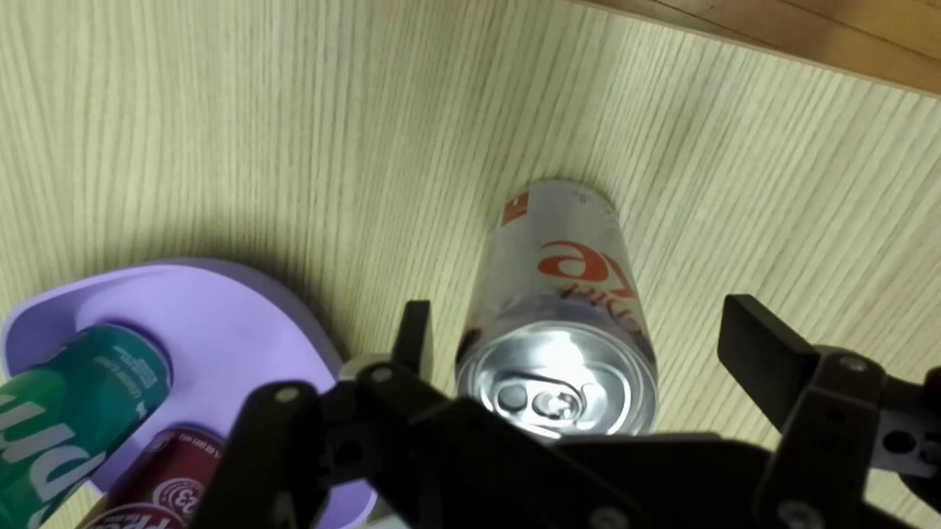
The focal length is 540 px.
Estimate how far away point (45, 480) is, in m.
0.22
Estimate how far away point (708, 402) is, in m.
0.27
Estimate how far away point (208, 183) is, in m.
0.25
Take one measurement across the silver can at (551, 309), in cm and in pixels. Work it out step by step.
Actual size: about 5.0 cm
Edge pixels: (468, 315), (640, 304)
Apparent size = sqrt((640 - 468)^2 + (315 - 304)^2) = 172 px
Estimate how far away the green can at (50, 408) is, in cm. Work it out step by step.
Actual size: about 5.5 cm
Edge pixels: (16, 375), (104, 462)
Apparent size = sqrt((104 - 16)^2 + (462 - 375)^2) = 124 px
Depth = focal length * actual size / apparent size = 540 * 5.5 / 124 = 24.0 cm
